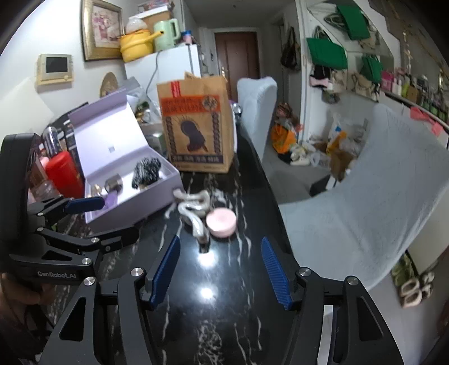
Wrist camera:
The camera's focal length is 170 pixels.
For the brown paper bag at x=195, y=109, the stationary target, which direction must the lilac box at x=111, y=142 be moved horizontally in the image?
Right
depth check: moving the round pink compact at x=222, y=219 to the lilac box at x=111, y=142, does it go closer to the camera or farther from it?
Farther
With the gripper fingers opening to 10 centimetres, is the round pink compact too wide to fit between them? Reply YES or NO.
NO
Is the round pink compact found to the left or right of the lilac box at x=111, y=142 in this wrist-cam image?
Right
Given the brown paper bag at x=195, y=109, is the round pink compact down or up from it in the picture?
Down
To get the round pink compact onto the lilac box at x=111, y=142, is the required image direction down or up?
Up
